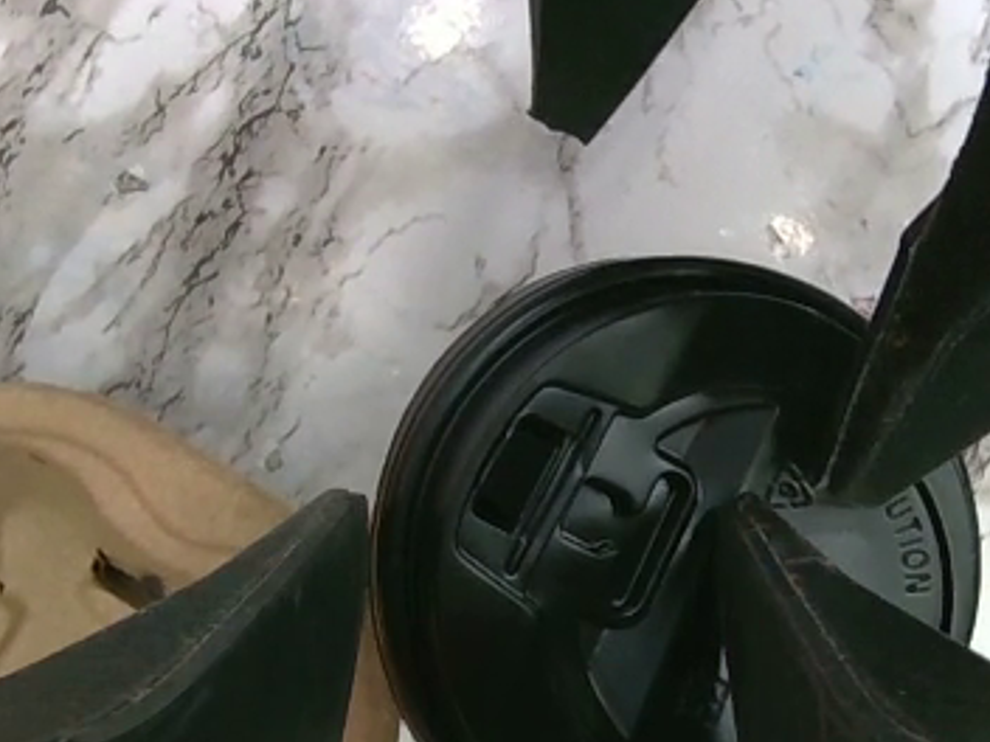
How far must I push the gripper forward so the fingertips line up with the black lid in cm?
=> around 0.6cm
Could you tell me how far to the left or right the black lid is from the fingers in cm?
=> 0.4cm to the right
